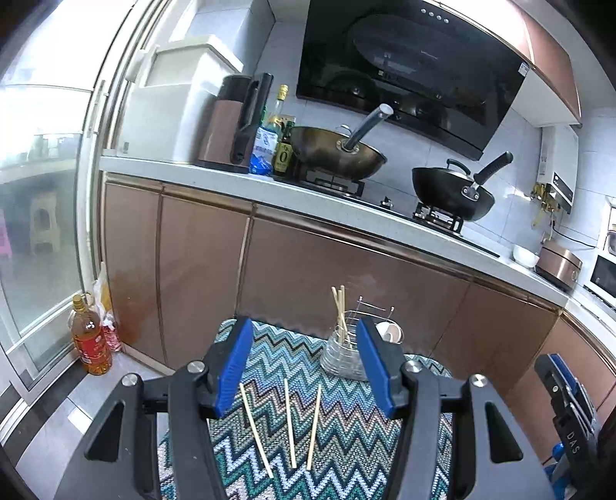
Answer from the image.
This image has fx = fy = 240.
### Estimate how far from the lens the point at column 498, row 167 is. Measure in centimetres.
It's about 40.3 cm away.

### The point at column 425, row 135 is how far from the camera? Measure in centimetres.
86.9 cm, roughly.

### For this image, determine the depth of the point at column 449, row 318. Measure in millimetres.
Looks like 539 mm.

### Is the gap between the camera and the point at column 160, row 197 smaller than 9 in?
No

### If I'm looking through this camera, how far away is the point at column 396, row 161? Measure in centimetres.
The camera is 94.7 cm from the point at column 396, row 161.

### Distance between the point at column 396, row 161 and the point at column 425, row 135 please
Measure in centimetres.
It comes to 19.8 cm.

